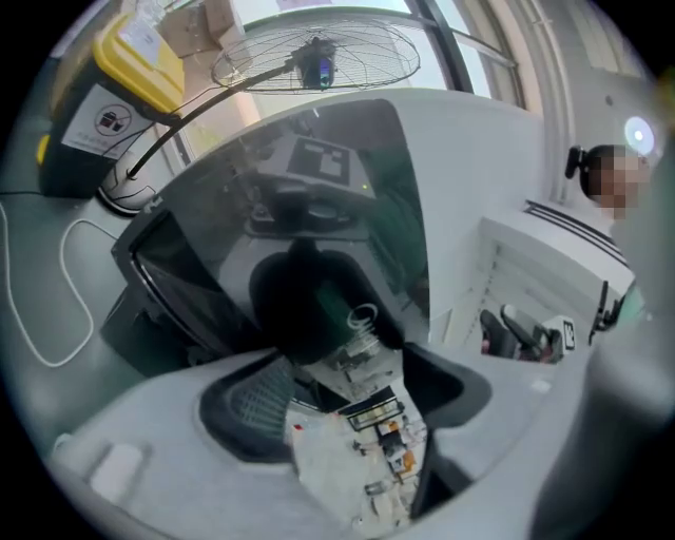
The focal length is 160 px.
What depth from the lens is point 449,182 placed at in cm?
99.5

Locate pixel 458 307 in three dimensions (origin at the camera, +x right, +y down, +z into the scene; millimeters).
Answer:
(1789, 618, 2132)

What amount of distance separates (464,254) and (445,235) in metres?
0.461

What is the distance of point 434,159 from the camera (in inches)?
34.74

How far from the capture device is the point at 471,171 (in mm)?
977

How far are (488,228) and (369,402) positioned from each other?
2.857 m

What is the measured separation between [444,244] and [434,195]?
481mm

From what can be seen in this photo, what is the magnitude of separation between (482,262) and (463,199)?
3.017 ft

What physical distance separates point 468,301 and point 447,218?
153.6 centimetres

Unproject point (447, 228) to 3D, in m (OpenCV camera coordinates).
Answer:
(0.895, -0.340, 1.205)

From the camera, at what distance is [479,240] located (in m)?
1.410

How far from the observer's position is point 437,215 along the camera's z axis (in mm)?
1116

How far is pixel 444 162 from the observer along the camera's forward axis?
90.6cm

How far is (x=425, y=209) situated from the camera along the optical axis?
3.489ft

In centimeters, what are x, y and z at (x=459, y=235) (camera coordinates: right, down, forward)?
(108.5, -30.1, 128.5)

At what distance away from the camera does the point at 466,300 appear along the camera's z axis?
6.397 ft

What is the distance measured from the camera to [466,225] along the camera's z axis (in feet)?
4.090

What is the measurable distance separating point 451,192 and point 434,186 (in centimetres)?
20.8
